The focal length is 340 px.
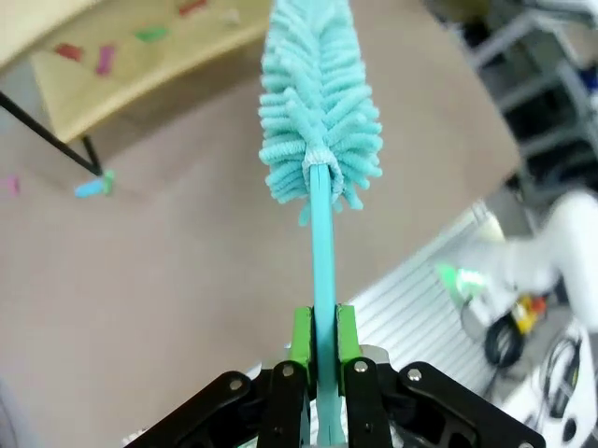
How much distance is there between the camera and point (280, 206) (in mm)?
549

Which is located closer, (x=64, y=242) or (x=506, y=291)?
(x=64, y=242)

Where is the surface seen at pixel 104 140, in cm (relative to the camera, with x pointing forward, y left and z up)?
(48.9, 33.5, 15.0)

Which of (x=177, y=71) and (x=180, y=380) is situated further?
(x=180, y=380)

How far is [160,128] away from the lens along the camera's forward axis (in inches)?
20.20

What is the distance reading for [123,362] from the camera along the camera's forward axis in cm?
47.0

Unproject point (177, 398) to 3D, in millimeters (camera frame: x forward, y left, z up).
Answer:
(484, 206, -276)

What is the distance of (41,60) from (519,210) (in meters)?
2.195

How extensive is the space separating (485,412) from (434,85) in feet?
2.329

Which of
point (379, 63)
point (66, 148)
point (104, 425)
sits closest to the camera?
point (66, 148)

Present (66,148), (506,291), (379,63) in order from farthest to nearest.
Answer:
(506,291)
(379,63)
(66,148)

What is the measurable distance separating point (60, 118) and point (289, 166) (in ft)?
1.167

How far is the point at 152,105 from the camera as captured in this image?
0.512 m

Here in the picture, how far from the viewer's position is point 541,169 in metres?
1.676

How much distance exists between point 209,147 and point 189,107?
8.1 cm

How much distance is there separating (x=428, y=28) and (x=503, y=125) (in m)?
0.289

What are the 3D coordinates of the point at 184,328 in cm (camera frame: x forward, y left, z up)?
(49.8, 18.7, -15.5)

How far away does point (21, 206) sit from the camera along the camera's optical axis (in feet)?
1.455

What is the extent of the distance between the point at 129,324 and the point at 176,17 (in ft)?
1.511

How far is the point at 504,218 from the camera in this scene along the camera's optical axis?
171.3cm

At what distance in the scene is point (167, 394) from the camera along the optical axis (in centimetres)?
48.1

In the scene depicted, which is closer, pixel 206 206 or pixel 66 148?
pixel 66 148

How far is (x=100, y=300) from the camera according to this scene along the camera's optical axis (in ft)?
1.542
